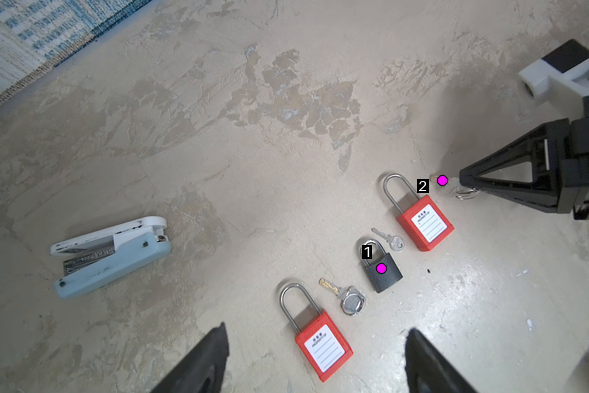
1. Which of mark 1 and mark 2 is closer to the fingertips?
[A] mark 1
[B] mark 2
A
